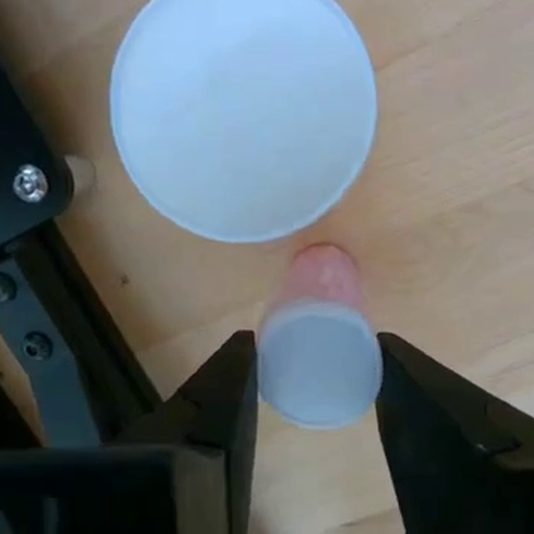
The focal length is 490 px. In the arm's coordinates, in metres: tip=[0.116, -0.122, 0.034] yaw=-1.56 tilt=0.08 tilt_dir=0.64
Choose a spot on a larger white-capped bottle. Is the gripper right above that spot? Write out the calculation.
Larger white-capped bottle: pixel (241, 113)
Going straight down, the gripper lands at: (318, 352)
Error right in the picture ~ -0.013 m
Error up in the picture ~ 0.051 m
Picture right, in the arm's axes = (cos(yaw), sin(yaw)) = (cos(-1.56), sin(-1.56)) = (0.011, -1.000)
Picture up, in the arm's axes = (-sin(yaw), cos(yaw)) = (1.000, 0.011)
Move = error right * picture right + error up * picture up = -0.013 * (0.011, -1.000) + 0.051 * (1.000, 0.011) = (0.051, 0.014) m
Goal = tip + move = (0.116, -0.122) + (0.051, 0.014) = (0.167, -0.108) m
Length of the move = sqrt(0.051**2 + 0.014**2) = 0.053 m
Lined up (within 0.02 m)? 0.053 >= 0.02, so no
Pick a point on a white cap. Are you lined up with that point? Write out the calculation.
White cap: pixel (318, 361)
Going straight down, the gripper lands at: (318, 352)
Error right in the picture ~ -0.001 m
Error up in the picture ~ 0.005 m
Picture right, in the arm's axes = (cos(yaw), sin(yaw)) = (cos(-1.56), sin(-1.56)) = (0.011, -1.000)
Picture up, in the arm's axes = (-sin(yaw), cos(yaw)) = (1.000, 0.011)
Move = error right * picture right + error up * picture up = -0.001 * (0.011, -1.000) + 0.005 * (1.000, 0.011) = (0.005, 0.001) m
Goal = tip + move = (0.116, -0.122) + (0.005, 0.001) = (0.121, -0.121) m
Length of the move = sqrt(0.005**2 + 0.001**2) = 0.005 m
Lined up (within 0.02 m)? 0.005 < 0.02, so yes
